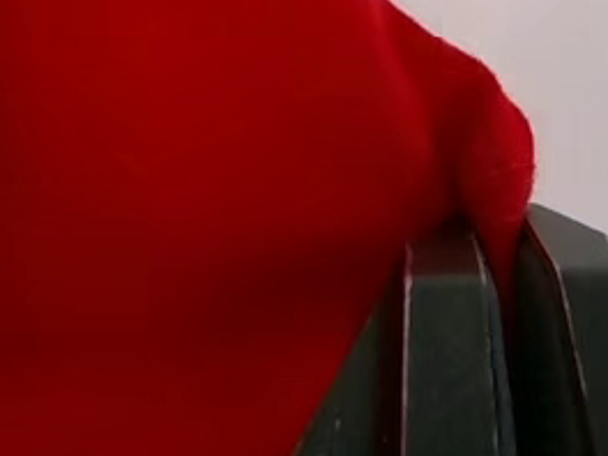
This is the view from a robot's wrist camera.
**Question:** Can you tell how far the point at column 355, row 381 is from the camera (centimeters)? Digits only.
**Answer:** 7.0

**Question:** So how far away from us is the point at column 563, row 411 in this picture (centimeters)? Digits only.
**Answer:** 6.6

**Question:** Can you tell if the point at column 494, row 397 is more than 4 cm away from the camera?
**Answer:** Yes.

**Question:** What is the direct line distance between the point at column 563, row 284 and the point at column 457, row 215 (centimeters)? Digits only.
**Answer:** 2.1

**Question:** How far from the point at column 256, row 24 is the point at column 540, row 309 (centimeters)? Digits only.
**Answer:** 4.5

